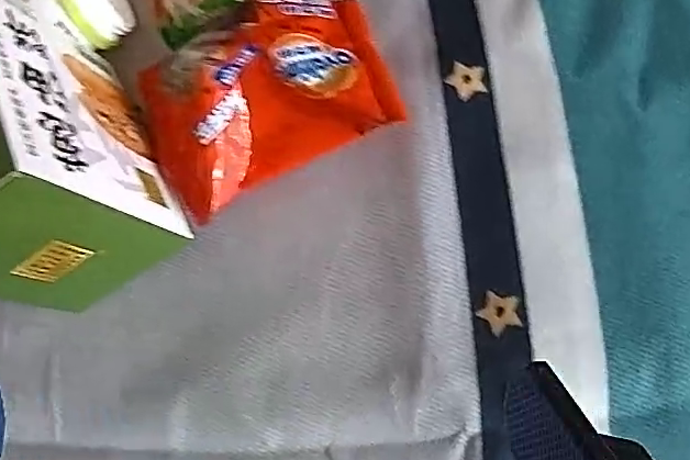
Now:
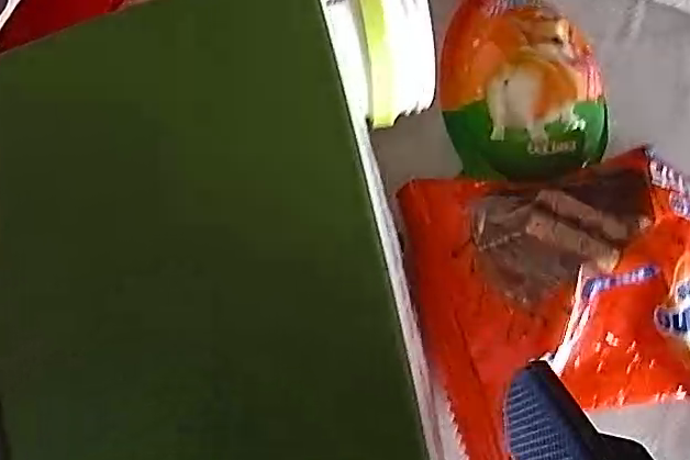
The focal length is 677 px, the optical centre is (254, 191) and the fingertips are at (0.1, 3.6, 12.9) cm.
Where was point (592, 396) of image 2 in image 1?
[284, 154]
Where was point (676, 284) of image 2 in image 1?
[278, 49]
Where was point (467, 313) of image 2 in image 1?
[169, 127]
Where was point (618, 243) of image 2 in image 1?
[225, 41]
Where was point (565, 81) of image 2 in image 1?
out of view
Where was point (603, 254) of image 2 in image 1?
[219, 51]
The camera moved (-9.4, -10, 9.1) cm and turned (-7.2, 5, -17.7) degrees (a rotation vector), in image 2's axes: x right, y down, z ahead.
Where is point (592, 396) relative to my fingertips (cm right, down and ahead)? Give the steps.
Same point in image 1: (284, 154)
Lens distortion: too large to triangulate
Estimated depth ≈ 15.8 cm
Right of the camera ≈ 9.0 cm
Down from the camera ≈ 5.5 cm
From the fingertips = (right, down, depth) - fingertips = (9.0, 5.5, 15.8) - (0.1, 3.6, 12.9) = (8.9, 1.9, 2.9) cm
Would closing now pinch that exact spot? no
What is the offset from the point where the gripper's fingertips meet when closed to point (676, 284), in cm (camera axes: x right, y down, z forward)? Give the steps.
Same point in image 1: (278, 49)
Lens distortion: too large to triangulate
Estimated depth ≈ 14.0 cm
Right of the camera ≈ 10.2 cm
Down from the camera ≈ 2.3 cm
From the fingertips = (right, down, depth) - fingertips = (10.2, 2.3, 14.0) - (0.1, 3.6, 12.9) = (10.1, -1.3, 1.1) cm
Would closing now pinch that exact spot? no
